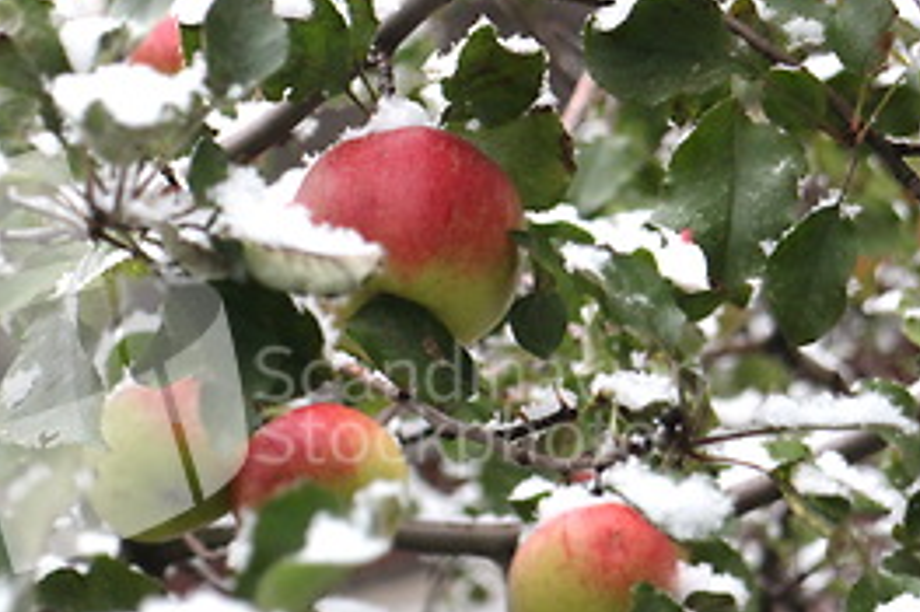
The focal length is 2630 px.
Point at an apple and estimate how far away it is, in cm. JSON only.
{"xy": [425, 222], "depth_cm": 82.8}
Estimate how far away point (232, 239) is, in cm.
73.9
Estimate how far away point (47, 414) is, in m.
0.837
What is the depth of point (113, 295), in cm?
85.0
